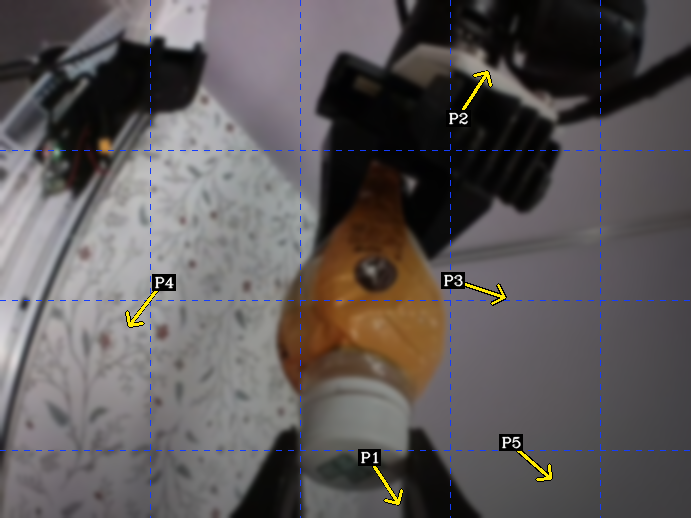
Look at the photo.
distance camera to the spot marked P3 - 81.5 cm
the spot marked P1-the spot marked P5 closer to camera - the spot marked P5
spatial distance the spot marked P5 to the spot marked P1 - 32.7 cm
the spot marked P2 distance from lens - 8.5 cm
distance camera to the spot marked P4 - 34.8 cm
